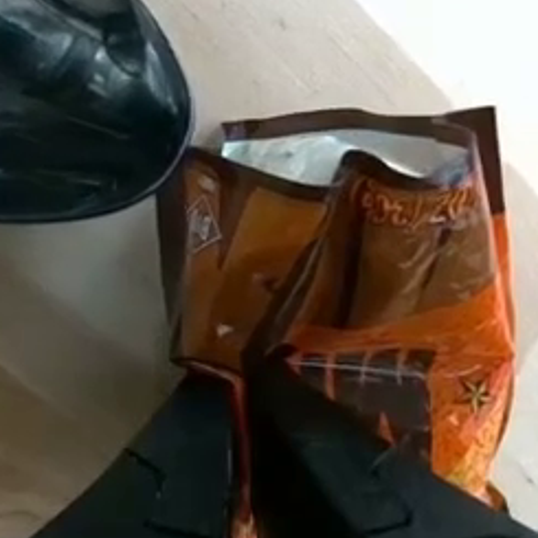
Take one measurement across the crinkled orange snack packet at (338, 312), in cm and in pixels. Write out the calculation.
Actual span ≈ 4.8 cm
Endpoints: (175, 320), (512, 304)
Span in the image = √((512 − 175)² + (320 − 304)²) = 337 px
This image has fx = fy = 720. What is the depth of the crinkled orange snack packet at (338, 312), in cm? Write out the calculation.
Distance = focal length × actual span / span in the image = 720 × 4.8 / 337 = 10.3 cm
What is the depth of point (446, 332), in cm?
10.1
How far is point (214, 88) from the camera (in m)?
0.119
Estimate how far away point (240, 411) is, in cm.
9.4
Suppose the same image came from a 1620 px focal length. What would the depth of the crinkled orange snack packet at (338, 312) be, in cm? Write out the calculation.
Distance = focal length × actual span / span in the image = 1620 × 4.8 / 337 = 23.1 cm
